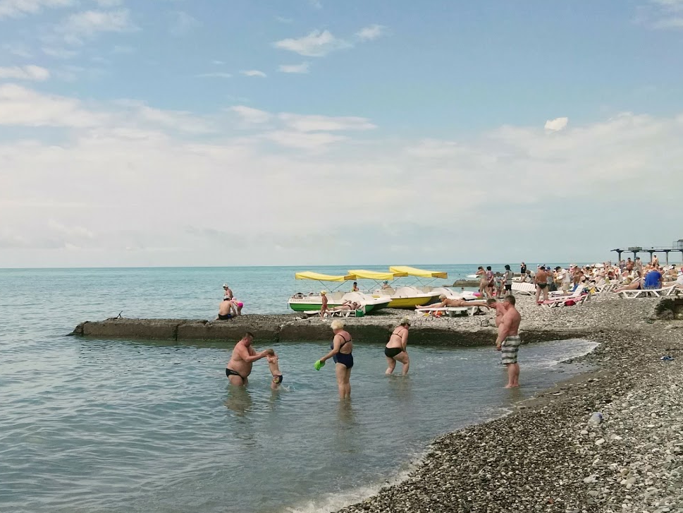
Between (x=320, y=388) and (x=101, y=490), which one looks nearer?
(x=101, y=490)

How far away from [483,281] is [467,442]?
141ft

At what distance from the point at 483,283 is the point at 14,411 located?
40.5m

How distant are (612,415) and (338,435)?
15.6 ft

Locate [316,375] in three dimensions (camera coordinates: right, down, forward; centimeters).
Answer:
(-79, 365, 2042)

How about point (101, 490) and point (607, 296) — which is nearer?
point (101, 490)

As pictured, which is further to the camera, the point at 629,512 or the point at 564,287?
the point at 564,287

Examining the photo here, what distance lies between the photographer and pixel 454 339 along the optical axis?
27.2 m

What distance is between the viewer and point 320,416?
1435 centimetres

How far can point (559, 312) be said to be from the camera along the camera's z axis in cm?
3167

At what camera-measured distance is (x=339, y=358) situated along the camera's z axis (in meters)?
15.7

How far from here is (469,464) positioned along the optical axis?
968 cm

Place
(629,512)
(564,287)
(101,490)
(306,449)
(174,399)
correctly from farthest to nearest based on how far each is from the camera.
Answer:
(564,287) > (174,399) > (306,449) > (101,490) > (629,512)

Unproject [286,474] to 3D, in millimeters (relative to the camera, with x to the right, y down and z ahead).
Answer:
(-839, 3324, 10091)

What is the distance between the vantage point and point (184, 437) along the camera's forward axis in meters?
13.1

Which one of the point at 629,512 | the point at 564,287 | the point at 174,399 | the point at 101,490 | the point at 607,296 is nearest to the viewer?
the point at 629,512

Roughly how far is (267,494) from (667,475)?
16.4 feet

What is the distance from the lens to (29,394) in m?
18.4

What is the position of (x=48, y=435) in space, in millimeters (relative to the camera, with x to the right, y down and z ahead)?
(-6070, 3717, 13462)

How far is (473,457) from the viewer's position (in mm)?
10045

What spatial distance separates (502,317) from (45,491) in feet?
35.3

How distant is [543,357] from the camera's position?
73.3 feet

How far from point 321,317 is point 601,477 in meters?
26.3
